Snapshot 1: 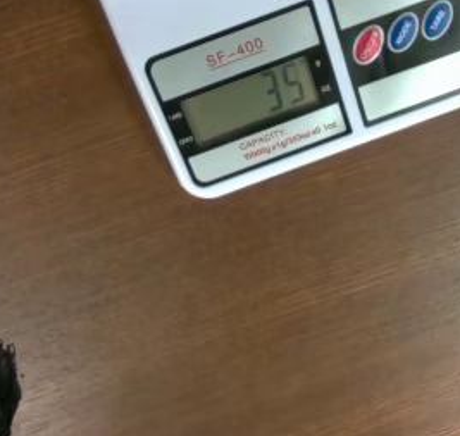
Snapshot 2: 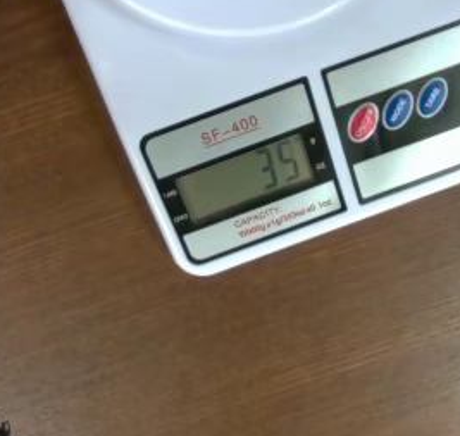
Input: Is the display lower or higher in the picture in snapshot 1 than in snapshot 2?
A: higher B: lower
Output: A
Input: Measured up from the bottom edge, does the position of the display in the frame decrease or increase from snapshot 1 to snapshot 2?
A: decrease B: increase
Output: A
